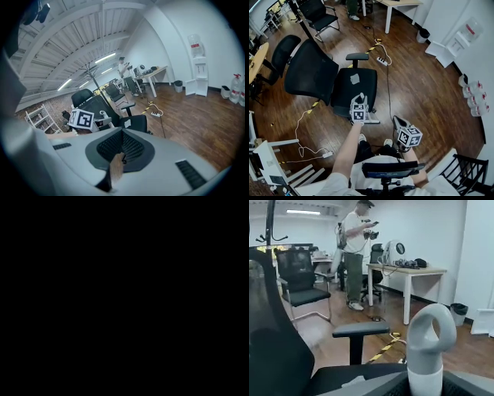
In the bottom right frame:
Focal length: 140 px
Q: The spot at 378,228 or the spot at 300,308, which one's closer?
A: spot at 300,308
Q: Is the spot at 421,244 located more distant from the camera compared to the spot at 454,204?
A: yes
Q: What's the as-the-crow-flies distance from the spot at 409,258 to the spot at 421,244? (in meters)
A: 0.43
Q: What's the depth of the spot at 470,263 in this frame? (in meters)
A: 1.62
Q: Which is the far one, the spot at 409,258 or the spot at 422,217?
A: spot at 409,258
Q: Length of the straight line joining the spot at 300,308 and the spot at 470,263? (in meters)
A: 2.99
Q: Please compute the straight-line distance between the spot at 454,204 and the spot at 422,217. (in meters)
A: 0.69
